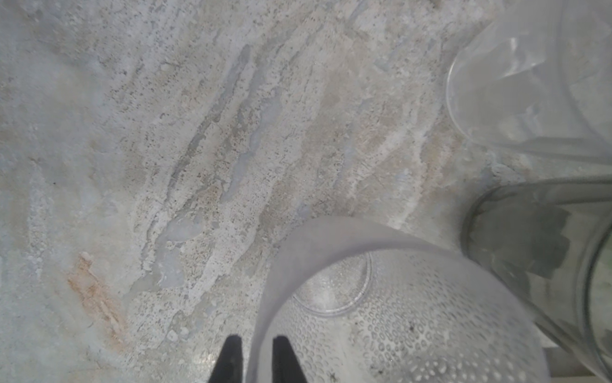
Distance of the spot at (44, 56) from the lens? Approximately 15.2 cm.
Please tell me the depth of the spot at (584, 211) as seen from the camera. Approximately 12.5 cm.
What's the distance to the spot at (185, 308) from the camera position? Approximately 17.7 cm.
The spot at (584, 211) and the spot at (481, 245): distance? Approximately 5.2 cm.
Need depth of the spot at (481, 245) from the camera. Approximately 17.2 cm.
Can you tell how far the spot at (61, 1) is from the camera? Approximately 15.1 cm.
